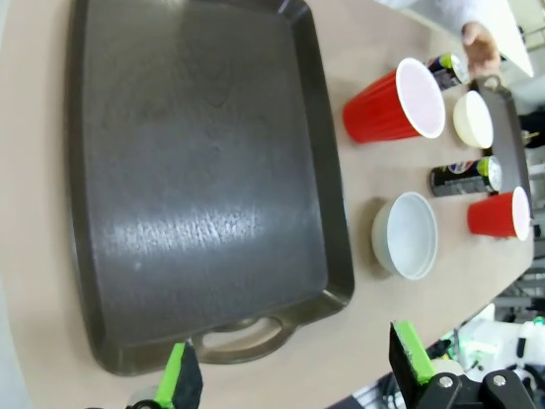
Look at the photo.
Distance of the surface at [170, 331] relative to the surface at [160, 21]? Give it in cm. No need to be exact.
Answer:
32cm.
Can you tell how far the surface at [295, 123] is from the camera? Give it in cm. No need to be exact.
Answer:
42cm.
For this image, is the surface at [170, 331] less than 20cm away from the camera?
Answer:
Nope.
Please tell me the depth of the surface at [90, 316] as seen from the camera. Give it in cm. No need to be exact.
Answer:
26cm.
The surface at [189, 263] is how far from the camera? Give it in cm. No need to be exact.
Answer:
33cm.
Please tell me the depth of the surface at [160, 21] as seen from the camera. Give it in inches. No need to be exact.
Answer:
13in.
